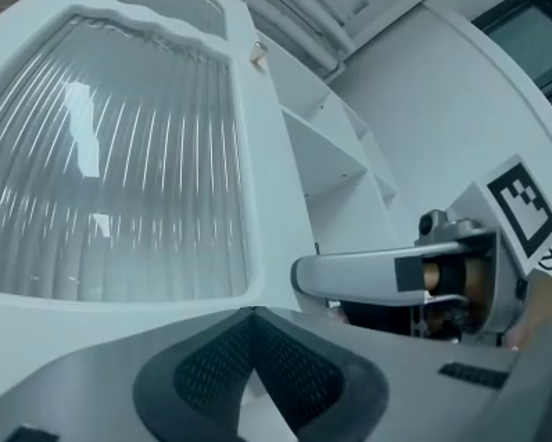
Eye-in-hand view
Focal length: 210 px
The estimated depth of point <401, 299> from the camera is 11 centimetres.
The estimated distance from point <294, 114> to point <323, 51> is 107 centimetres.
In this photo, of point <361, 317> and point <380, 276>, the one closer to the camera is point <380, 276>.
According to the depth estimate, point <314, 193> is 61 centimetres from the camera.
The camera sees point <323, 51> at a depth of 100 centimetres.
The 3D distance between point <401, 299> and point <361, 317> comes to 6 centimetres.
